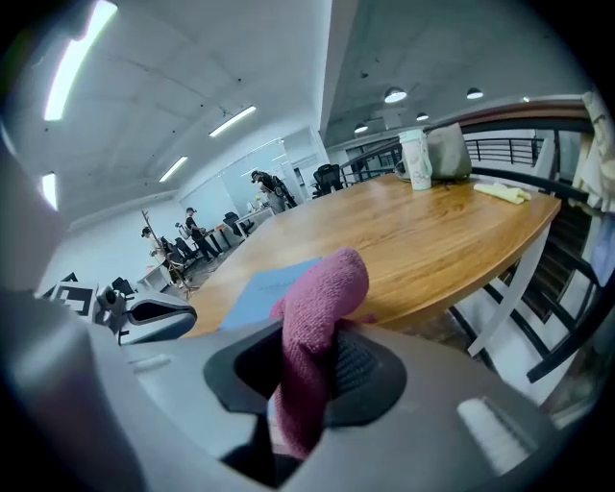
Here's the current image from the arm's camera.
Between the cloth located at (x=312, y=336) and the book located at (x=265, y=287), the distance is 0.2 metres.
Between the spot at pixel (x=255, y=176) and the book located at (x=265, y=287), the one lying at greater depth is the spot at pixel (x=255, y=176).
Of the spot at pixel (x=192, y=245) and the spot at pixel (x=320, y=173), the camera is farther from the spot at pixel (x=192, y=245).
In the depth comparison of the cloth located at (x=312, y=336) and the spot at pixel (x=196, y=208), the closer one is the cloth located at (x=312, y=336).
